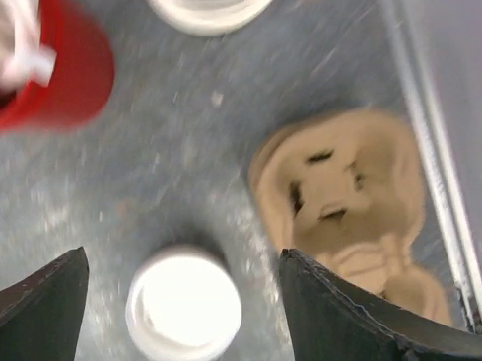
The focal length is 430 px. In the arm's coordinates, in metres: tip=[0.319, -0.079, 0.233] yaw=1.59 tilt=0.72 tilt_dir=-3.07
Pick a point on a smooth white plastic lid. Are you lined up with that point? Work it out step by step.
Smooth white plastic lid: at (184, 304)
Spot straight below the gripper: (197, 184)
Error right in the image ≈ -0.009 m
Error up in the image ≈ -0.092 m
Image right, in the arm's axes = (cos(yaw), sin(yaw)) = (cos(1.59), sin(1.59)) = (-0.019, 1.000)
Image up, in the arm's axes = (-sin(yaw), cos(yaw)) = (-1.000, -0.019)
Move = error right × image right + error up × image up = -0.009 × (-0.019, 1.000) + (-0.092) × (-1.000, -0.019) = (0.092, -0.007) m
New position = tip + move = (0.319, -0.079) + (0.092, -0.007) = (0.411, -0.086) m
Distance to move = √(0.092² + (-0.007)²) = 0.092 m
Lined up (within 0.02 m)? 0.092 ≥ 0.02, so no
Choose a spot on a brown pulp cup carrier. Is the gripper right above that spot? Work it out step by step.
Brown pulp cup carrier: at (335, 168)
Spot straight below the gripper: (197, 184)
Error right in the image ≈ 0.105 m
Error up in the image ≈ 0.019 m
Image right, in the arm's axes = (cos(yaw), sin(yaw)) = (cos(1.59), sin(1.59)) = (-0.019, 1.000)
Image up, in the arm's axes = (-sin(yaw), cos(yaw)) = (-1.000, -0.019)
Move = error right × image right + error up × image up = 0.105 × (-0.019, 1.000) + 0.019 × (-1.000, -0.019) = (-0.021, 0.105) m
New position = tip + move = (0.319, -0.079) + (-0.021, 0.105) = (0.298, 0.026) m
Distance to move = √((-0.021)² + 0.105²) = 0.107 m
Lined up (within 0.02 m)? 0.107 ≥ 0.02, so no
